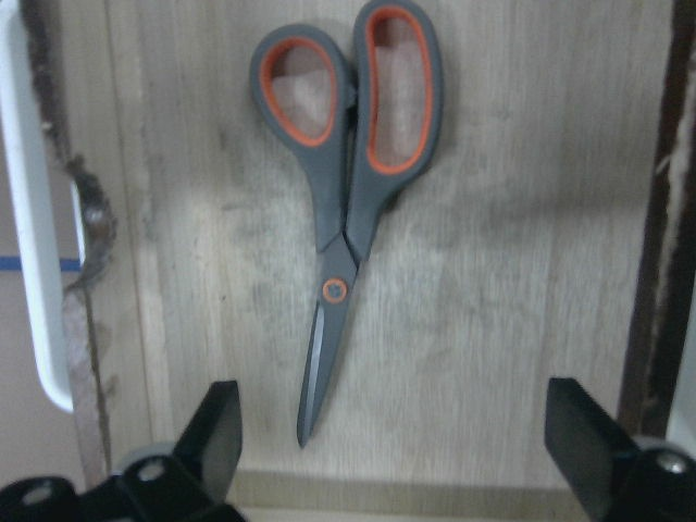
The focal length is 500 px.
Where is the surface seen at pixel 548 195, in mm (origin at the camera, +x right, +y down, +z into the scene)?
(82, -27, 210)

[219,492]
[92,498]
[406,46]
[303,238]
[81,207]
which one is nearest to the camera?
[92,498]

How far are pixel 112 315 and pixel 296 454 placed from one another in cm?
10.7

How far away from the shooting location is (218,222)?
219 mm

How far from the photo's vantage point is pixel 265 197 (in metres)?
0.218

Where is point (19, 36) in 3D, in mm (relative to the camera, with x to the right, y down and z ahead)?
(-120, -81, 180)

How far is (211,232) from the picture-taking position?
0.219m

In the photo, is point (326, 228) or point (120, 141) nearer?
point (120, 141)

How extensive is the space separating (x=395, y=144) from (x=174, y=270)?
107mm

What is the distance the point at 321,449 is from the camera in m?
0.234

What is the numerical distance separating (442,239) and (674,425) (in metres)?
0.105

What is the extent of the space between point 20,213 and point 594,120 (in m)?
0.233

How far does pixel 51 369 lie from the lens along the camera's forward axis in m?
0.212

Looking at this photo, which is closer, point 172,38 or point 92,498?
point 92,498

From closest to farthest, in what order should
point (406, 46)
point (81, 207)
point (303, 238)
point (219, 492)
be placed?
point (219, 492) < point (81, 207) < point (406, 46) < point (303, 238)

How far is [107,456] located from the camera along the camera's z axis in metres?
0.178

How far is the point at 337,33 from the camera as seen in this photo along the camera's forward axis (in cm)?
20.7

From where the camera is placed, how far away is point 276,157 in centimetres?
21.5

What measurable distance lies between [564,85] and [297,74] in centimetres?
10.8

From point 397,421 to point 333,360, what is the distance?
0.043 meters

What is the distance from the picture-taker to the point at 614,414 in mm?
225

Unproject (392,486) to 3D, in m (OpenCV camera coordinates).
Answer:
(0.018, 0.106, 0.235)

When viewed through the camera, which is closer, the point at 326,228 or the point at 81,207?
the point at 81,207
